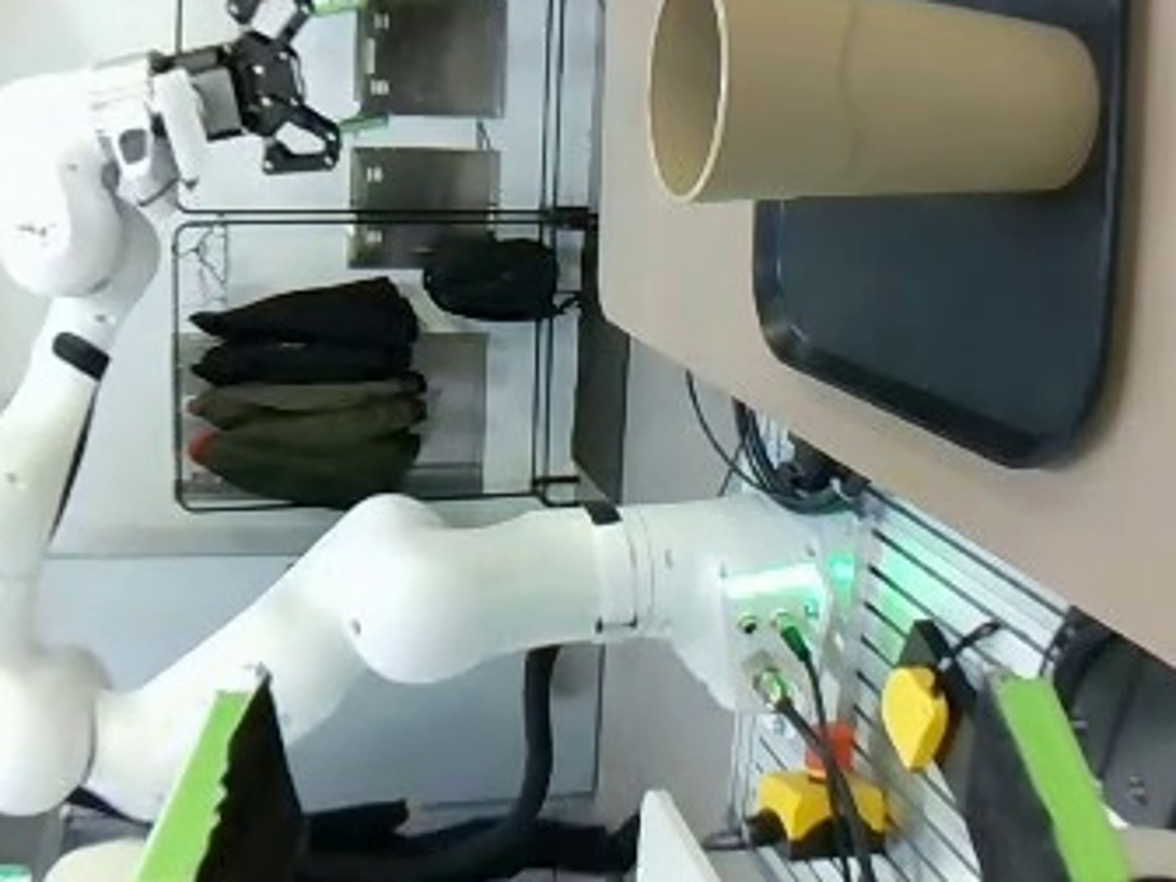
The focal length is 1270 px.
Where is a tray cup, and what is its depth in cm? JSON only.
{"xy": [876, 85], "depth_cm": 41.8}
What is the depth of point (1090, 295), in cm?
46.4
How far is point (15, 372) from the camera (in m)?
4.153
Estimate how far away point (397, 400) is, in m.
3.963
